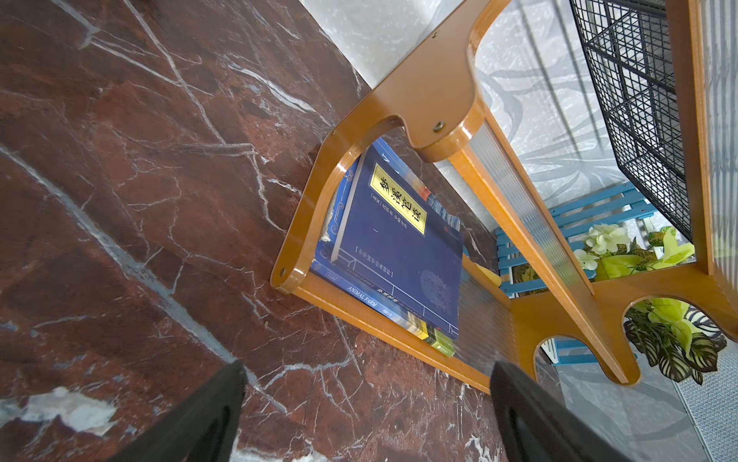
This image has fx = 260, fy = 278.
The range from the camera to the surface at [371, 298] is 23.1 centimetres.
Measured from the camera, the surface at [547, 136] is 51.2 centimetres away.
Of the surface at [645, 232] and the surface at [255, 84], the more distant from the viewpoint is the surface at [645, 232].
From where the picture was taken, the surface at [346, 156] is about 21.4 centimetres away.
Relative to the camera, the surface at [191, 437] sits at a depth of 6.9 centimetres.
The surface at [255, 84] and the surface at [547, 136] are 53.5 centimetres apart.
